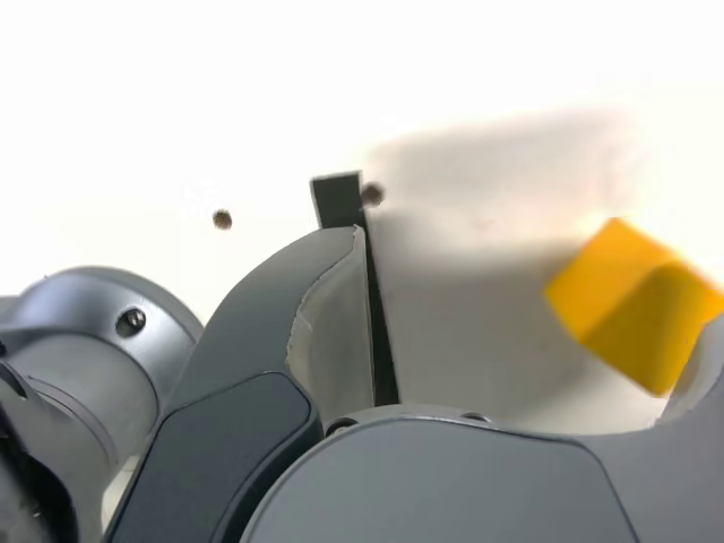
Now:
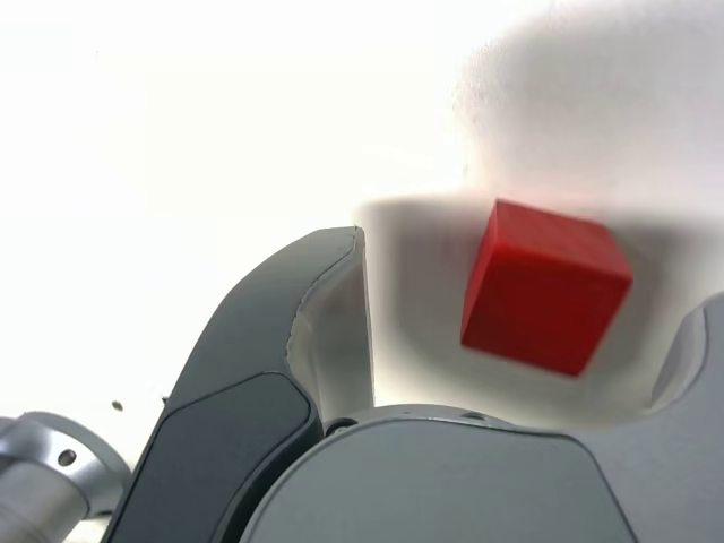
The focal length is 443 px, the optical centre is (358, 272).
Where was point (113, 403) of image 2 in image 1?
[216, 215]
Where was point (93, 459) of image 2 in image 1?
[164, 325]
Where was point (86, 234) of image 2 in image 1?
out of view
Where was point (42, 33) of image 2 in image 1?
out of view
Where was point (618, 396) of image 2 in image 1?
out of view
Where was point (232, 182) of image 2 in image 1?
out of view
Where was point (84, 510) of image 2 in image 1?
[153, 415]
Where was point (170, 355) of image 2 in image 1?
[344, 82]
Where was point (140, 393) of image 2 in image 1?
[271, 179]
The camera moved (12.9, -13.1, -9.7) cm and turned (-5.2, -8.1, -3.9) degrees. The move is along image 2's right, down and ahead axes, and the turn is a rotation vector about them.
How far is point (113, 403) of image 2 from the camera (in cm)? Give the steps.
Match in image 1: (216, 215)
Lens distortion: small
Without the rotation = (216, 215) rotated by (5.2, 8.1, 3.9) degrees = (286, 169)
Parallax in y = 169 − 403 = -234 px
Pixels from centre = 169 − 272 = -103 px
Depth = (focal length × move down − pixels from centre × move ahead) ÷ parallax = (443 × (-13.1) − (-103) × (-9.7)) ÷ (-234) = (-5803.3 − 999.1) ÷ (-234) = -6802.4 ÷ (-234) = 29.1 cm
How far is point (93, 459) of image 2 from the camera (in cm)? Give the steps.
Match in image 1: (164, 325)
Lens distortion: small
Without the rotation = (164, 325) rotated by (5.2, 8.1, 3.9) degrees = (234, 272)
Parallax in y = 272 − 459 = -187 px
Pixels from centre = 272 − 272 = 0 px
Depth = (focal length × move down − pixels from centre × move ahead) ÷ parallax = (443 × (-13.1) − 0 × (-9.7)) ÷ (-187) = (-5803.3 − 0) ÷ (-187) = -5803.3 ÷ (-187) = 31.0 cm
